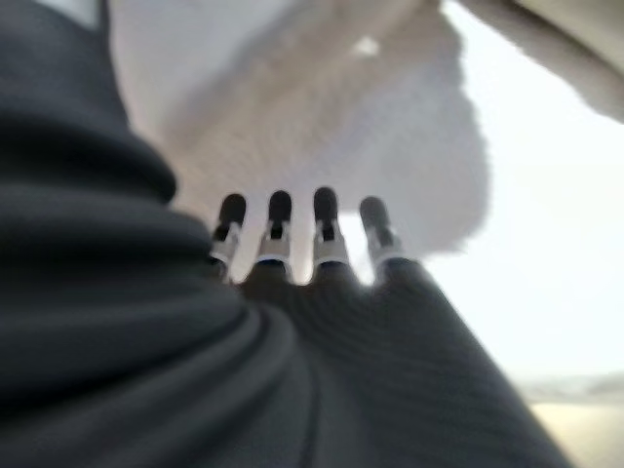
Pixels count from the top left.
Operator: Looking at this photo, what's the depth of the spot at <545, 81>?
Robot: Its depth is about 19.7 cm.
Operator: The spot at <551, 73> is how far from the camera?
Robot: The camera is 19.6 cm from the spot at <551, 73>.
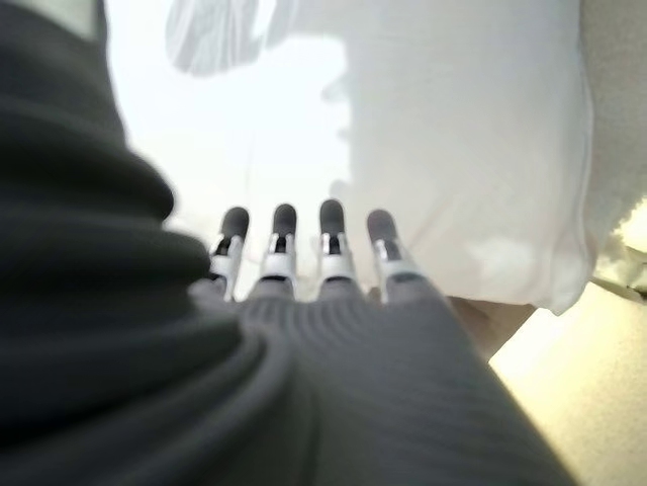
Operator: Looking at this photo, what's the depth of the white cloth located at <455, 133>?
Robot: Its depth is about 17.4 cm.
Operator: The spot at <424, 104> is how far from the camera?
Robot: The camera is 17.3 cm from the spot at <424, 104>.
